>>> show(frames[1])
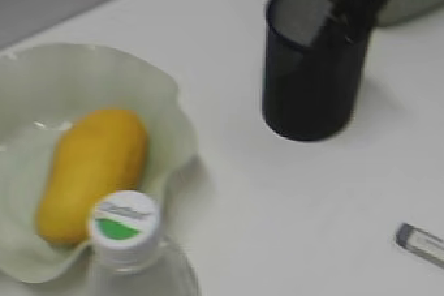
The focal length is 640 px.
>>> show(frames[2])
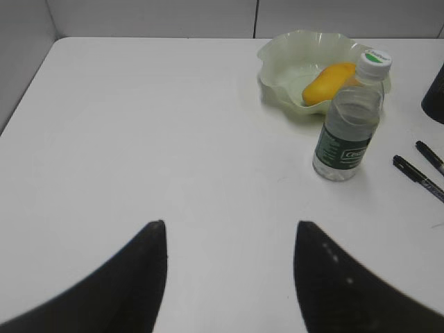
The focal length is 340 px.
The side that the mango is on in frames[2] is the right.
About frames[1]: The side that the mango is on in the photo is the left.
